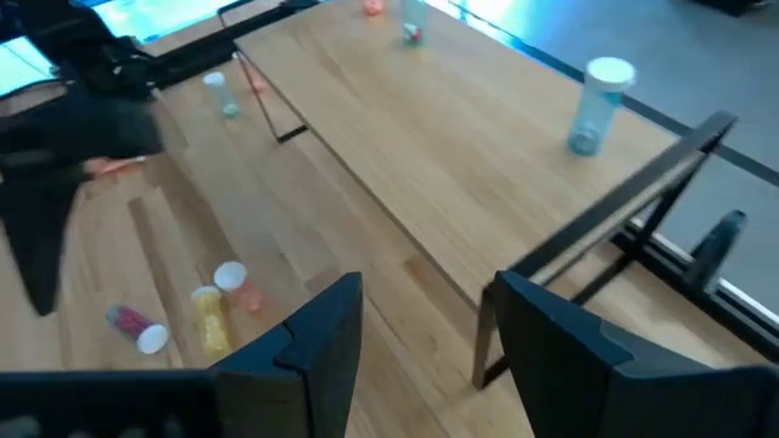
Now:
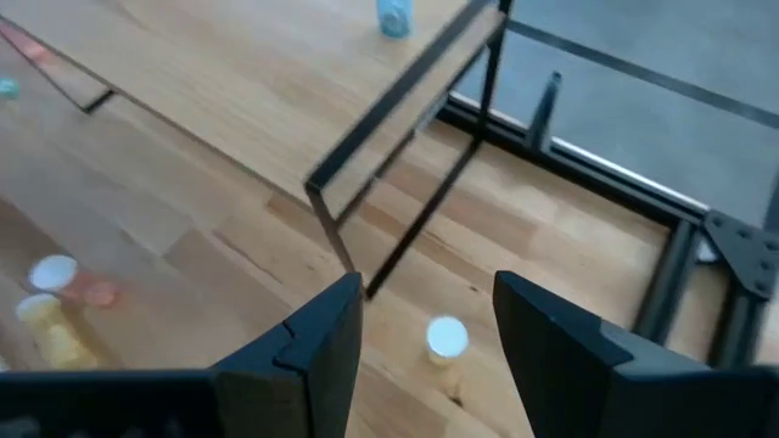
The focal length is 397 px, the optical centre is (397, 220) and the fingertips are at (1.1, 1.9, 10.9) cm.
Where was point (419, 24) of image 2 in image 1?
[609, 148]
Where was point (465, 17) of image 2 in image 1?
[670, 158]
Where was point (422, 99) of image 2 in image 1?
[605, 227]
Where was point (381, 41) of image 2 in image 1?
[566, 156]
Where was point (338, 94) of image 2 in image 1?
[518, 199]
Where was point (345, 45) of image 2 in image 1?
[531, 153]
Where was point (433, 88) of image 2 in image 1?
[617, 218]
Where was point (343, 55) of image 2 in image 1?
[528, 162]
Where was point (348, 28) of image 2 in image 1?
[537, 136]
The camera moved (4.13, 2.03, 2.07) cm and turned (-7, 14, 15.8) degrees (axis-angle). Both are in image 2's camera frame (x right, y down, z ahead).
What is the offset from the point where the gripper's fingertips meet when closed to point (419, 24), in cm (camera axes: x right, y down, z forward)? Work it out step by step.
Same point in image 1: (609, 148)
Lens distortion: small
Without the rotation = (609, 148) rotated by (7, -14, -15.8) degrees = (471, 65)
Parallax in x = 471 - 419 = 52 px
Pixels from centre = 471 - 397 = 74 px
Depth = (focal length * move right - pixels from centre * move ahead) / parallax = (397 * 4.13 - 74 * 2.07) / 52 = (1639.61 - 153.18) / 52 = 1486.43 / 52 = 28.6 cm
Right of the camera = (x - centre x) * depth / focal length = (419 - 397) * 28.6 / 397 = 1.6 cm
Down from the camera = (y - centre y) * depth / focal length = (24 - 220) * 28.6 / 397 = -14.1 cm
Offset = (right, down, depth) - fingertips = (1.6, -14.1, 28.6) - (1.1, 1.9, 10.9) = (0.5, -16.0, 17.7) cm
Would closing now pinch that exact spot? no
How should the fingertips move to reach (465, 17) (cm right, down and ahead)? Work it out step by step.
Same point in image 1: (670, 158)
Lens distortion: small
Without the rotation = (670, 158) rotated by (7, -14, -15.8) degrees = (523, 64)
Parallax in x = 523 - 465 = 58 px
Pixels from centre = 523 - 397 = 126 px
Depth = (focal length * move right - pixels from centre * move ahead) / parallax = (397 * 4.13 - 126 * 2.07) / 58 = (1639.61 - 260.82) / 58 = 1378.79 / 58 = 23.8 cm
Right of the camera = (x - centre x) * depth / focal length = (465 - 397) * 23.8 / 397 = 4.1 cm
Down from the camera = (y - centre y) * depth / focal length = (17 - 220) * 23.8 / 397 = -12.2 cm
Offset = (right, down, depth) - fingertips = (4.1, -12.2, 23.8) - (1.1, 1.9, 10.9) = (3.0, -14.1, 12.9) cm
Would closing now pinch that exact spot? no
